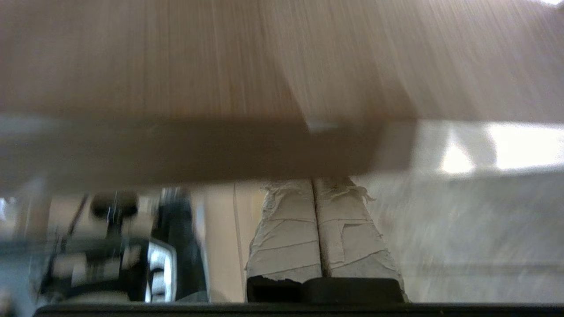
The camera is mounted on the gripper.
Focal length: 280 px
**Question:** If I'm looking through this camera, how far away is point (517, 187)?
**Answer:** 34.5 cm.

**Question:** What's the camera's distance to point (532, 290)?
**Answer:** 33.0 cm.

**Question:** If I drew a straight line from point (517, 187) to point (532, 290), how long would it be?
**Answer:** 12.2 cm.

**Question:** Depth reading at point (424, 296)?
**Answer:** 48.1 cm.

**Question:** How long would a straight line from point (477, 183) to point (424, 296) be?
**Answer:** 22.1 cm.

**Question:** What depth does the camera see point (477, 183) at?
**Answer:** 39.5 cm.

